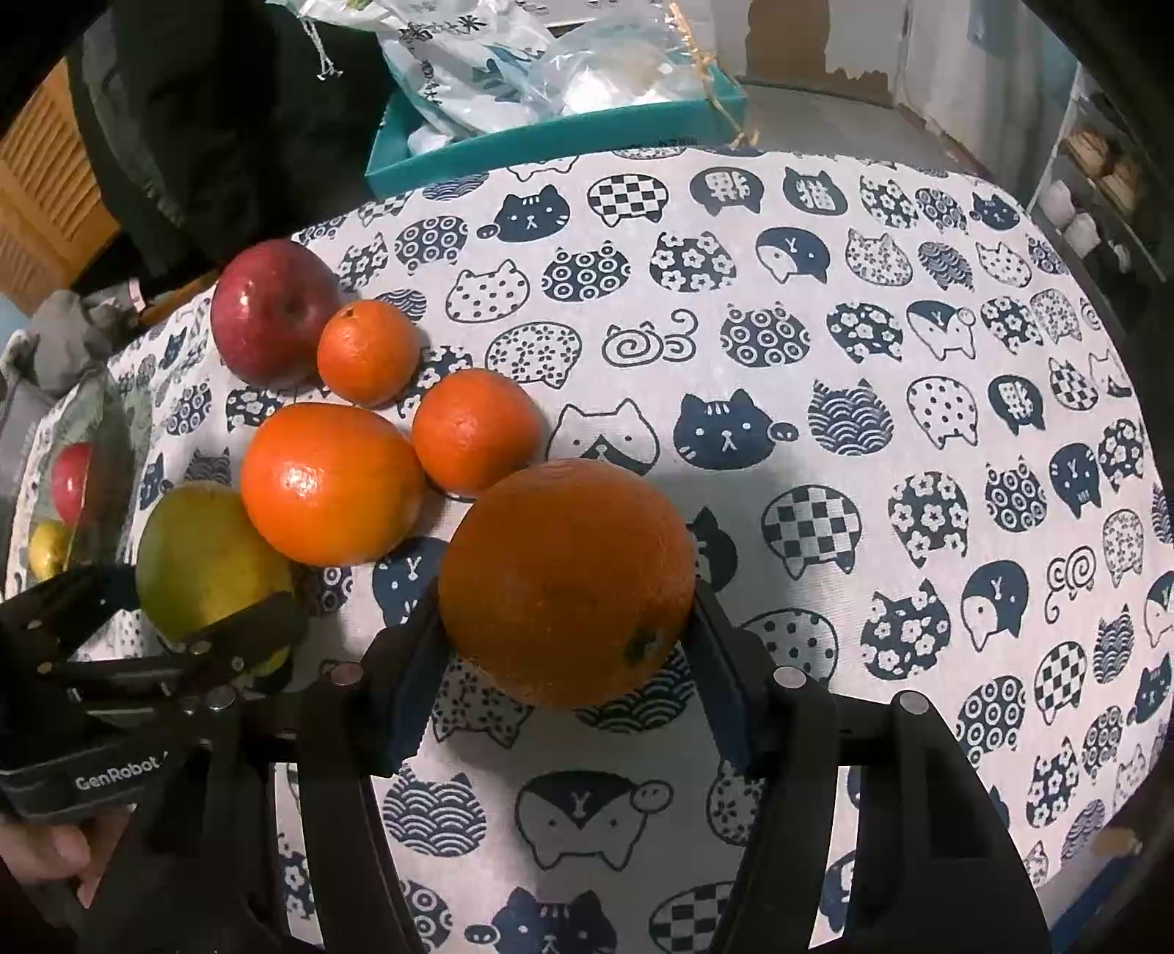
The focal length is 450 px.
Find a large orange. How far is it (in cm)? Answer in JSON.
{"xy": [569, 568], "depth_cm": 8.4}
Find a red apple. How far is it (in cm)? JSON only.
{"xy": [275, 299], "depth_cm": 15.6}
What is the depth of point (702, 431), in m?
0.166
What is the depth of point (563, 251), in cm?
20.3
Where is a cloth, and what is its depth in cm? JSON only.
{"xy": [878, 398], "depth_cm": 15.6}
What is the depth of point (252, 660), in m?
0.106
